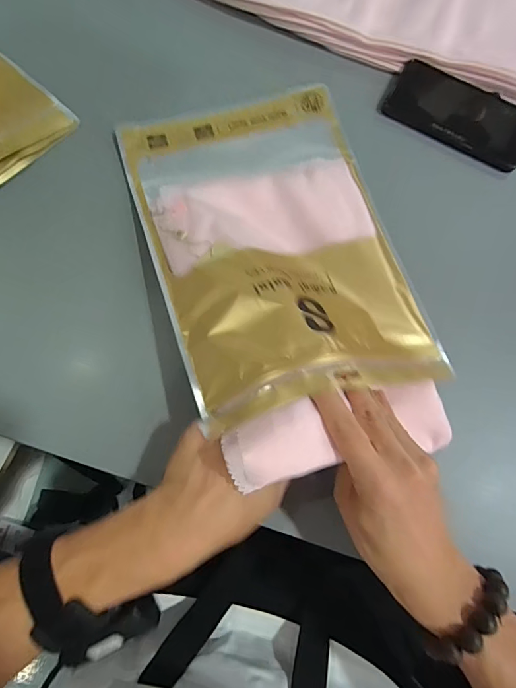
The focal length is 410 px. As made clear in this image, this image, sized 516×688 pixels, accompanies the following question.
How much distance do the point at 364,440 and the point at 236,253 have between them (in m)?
0.199

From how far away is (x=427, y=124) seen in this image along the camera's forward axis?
45.5 cm

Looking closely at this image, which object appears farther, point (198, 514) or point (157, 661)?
point (157, 661)

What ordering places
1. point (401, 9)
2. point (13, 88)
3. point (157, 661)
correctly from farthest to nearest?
point (401, 9) > point (13, 88) > point (157, 661)

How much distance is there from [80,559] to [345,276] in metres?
0.315

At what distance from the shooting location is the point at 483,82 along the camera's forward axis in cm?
46.5

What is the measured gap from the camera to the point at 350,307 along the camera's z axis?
1.224ft

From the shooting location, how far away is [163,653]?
1.200ft

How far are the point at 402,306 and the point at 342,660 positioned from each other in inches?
13.55

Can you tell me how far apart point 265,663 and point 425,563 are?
0.202 m

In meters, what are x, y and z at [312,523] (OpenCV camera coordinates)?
(0.047, 0.154, 0.349)

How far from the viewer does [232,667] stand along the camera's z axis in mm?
360

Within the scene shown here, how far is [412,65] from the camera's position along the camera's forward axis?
47.2cm

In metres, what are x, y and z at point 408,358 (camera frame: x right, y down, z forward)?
(0.130, 0.012, 0.351)

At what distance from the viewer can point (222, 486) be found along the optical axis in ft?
0.948

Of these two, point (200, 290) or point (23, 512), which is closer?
point (200, 290)

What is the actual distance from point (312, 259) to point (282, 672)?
37.6 centimetres

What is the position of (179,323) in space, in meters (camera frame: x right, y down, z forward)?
(-0.070, -0.018, 0.360)

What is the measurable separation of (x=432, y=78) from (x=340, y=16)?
133 millimetres

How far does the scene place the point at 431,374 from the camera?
0.354m

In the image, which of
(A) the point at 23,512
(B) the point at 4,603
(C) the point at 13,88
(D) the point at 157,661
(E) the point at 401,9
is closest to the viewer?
(B) the point at 4,603

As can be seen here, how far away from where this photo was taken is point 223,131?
0.459 metres

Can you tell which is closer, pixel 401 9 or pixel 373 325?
pixel 373 325
